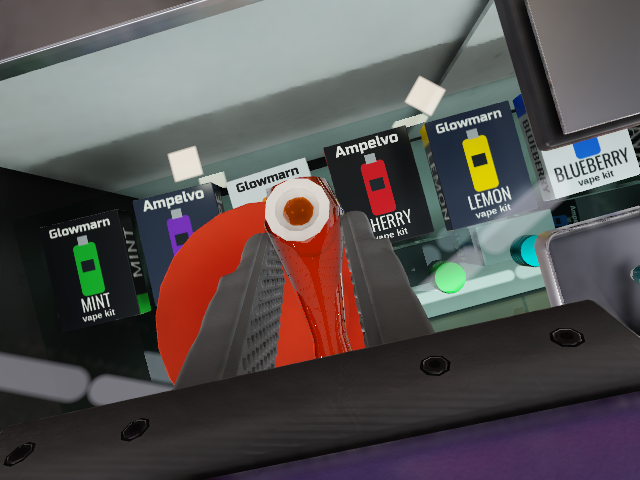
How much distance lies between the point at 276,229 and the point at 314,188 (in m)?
0.022

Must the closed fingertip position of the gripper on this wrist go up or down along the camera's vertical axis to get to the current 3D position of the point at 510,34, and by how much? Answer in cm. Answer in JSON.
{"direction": "up", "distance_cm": 13.5}

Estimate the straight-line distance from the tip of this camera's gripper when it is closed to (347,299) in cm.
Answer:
10.4

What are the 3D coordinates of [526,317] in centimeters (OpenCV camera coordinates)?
(3.5, 1.3, 7.2)

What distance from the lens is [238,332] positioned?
4.39 inches

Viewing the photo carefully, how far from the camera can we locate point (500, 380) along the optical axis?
61 mm

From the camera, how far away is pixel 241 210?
0.244 meters

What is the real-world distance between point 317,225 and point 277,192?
2.1 cm

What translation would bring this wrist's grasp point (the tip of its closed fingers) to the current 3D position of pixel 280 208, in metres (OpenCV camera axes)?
(-0.012, -0.016, -0.019)

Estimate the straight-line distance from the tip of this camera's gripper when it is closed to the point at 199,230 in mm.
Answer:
88

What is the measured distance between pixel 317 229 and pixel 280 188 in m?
0.023

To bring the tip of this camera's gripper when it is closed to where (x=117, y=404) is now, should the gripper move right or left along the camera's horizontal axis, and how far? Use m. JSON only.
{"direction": "left", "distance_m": 0.033}

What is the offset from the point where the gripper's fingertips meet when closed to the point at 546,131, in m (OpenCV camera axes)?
(0.146, -0.071, 0.076)

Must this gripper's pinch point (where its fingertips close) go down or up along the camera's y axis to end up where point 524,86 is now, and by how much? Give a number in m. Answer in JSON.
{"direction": "up", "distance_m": 0.102}

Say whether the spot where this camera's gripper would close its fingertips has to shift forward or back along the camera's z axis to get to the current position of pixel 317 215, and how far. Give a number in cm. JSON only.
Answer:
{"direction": "back", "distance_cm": 2.3}

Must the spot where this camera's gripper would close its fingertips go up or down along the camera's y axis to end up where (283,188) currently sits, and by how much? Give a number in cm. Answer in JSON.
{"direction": "up", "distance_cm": 2.4}

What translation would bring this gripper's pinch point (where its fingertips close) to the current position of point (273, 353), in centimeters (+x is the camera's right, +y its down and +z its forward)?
(-1.1, 3.3, -5.4)

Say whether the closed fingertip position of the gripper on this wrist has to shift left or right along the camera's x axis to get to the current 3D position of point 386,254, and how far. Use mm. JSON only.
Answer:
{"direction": "right", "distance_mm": 25}

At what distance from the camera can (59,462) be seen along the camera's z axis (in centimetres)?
6.7

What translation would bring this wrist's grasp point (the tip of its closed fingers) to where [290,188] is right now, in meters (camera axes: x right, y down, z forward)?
(-0.008, -0.024, -0.020)
